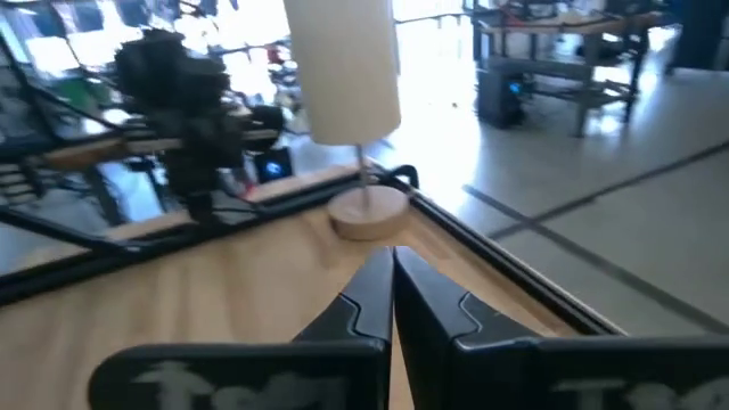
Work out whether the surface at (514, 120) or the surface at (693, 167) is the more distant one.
surface at (514, 120)
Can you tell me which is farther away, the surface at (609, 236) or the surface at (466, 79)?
surface at (466, 79)
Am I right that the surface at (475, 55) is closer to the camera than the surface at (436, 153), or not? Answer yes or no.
no
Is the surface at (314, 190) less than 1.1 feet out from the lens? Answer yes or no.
no
